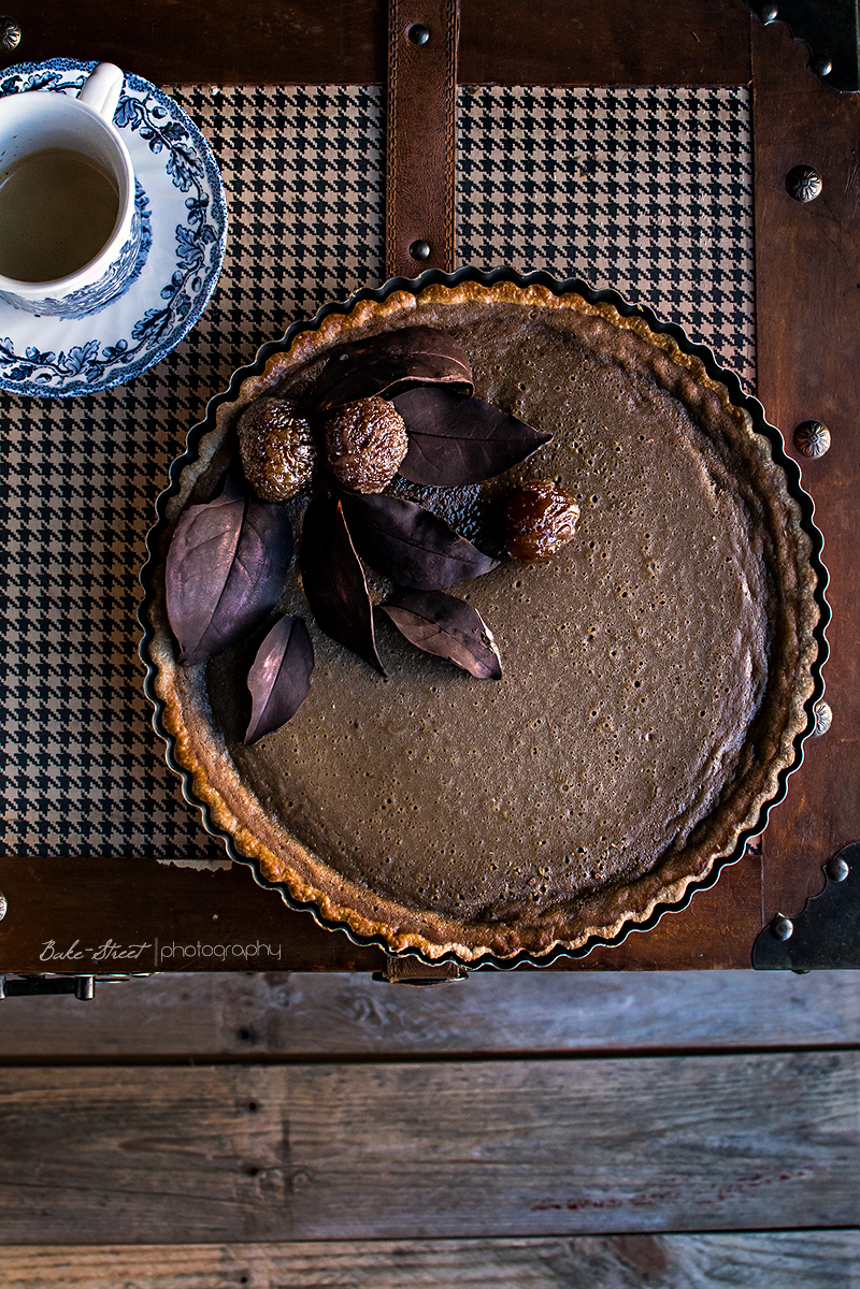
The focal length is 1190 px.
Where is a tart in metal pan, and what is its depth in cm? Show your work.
Location: (575, 636)
Edge pixels: (348, 929), (710, 352)
Span in pixels = sqrt((710 - 348)**2 + (929 - 352)**2) = 681 px
Real span ~ 27.7 cm
Depth = focal length * real span / span in pixels = 1190 * 27.7 / 681 = 48.4 cm
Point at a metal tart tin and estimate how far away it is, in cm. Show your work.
Location: (592, 299)
Edge pixels: (473, 965), (515, 273)
Span in pixels = sqrt((515 - 473)**2 + (965 - 273)**2) = 693 px
Real span ~ 28.1 cm
Depth = focal length * real span / span in pixels = 1190 * 28.1 / 693 = 48.3 cm
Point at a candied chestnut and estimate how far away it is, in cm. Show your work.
Location: (276, 449)
Edge pixels: (266, 397), (285, 498)
Span in pixels = sqrt((285 - 266)**2 + (498 - 397)**2) = 103 px
Real span ~ 3.9 cm
Depth = focal length * real span / span in pixels = 1190 * 3.9 / 103 = 45.1 cm
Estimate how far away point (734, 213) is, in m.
0.54
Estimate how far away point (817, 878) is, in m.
0.52
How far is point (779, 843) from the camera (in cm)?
52.6
